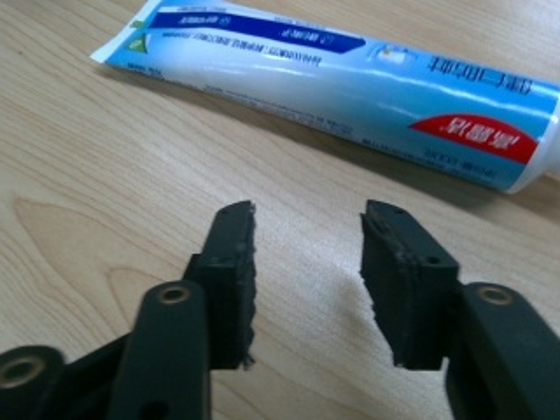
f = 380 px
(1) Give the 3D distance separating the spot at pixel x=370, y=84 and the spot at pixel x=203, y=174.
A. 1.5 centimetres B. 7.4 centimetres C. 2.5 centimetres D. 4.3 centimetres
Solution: B. 7.4 centimetres
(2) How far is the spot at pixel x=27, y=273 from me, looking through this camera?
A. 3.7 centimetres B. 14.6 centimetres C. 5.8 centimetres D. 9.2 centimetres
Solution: B. 14.6 centimetres
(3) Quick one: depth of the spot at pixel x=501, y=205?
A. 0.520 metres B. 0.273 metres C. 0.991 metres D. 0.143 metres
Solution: D. 0.143 metres
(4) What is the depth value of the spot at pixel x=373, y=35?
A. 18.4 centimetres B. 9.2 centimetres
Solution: A. 18.4 centimetres
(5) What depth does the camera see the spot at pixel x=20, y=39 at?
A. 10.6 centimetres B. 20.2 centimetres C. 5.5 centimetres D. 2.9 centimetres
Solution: B. 20.2 centimetres
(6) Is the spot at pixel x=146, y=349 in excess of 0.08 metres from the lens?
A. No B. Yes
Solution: A. No
